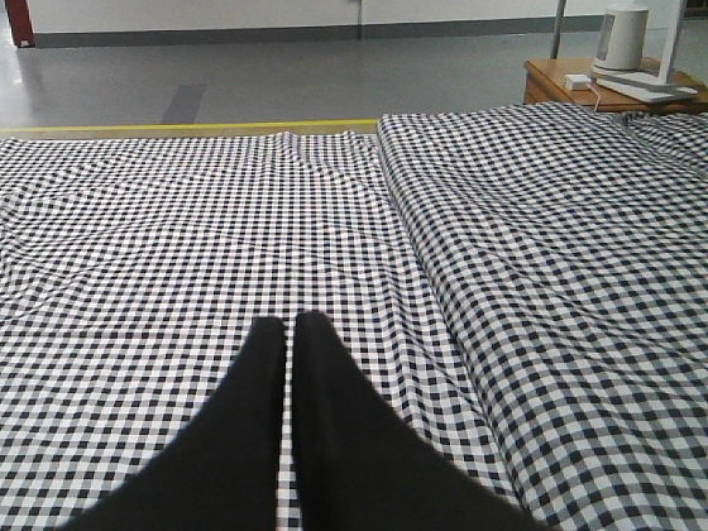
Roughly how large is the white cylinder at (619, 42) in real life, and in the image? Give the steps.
True size ≈ 17.8 cm
Opposite edges: (616, 69), (625, 5)
Apparent size = √((625 - 616)² + (69 - 5)²) = 65 px
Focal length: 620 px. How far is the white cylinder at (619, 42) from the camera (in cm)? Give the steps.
Distance = focal length × true size / apparent size = 620 × 17.8 / 65 = 169.8 cm
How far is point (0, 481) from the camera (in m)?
0.637
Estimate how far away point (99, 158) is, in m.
1.405
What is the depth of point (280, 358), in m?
0.097
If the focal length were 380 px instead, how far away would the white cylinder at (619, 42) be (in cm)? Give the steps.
Distance = focal length × true size / apparent size = 380 × 17.8 / 65 = 104.1 cm
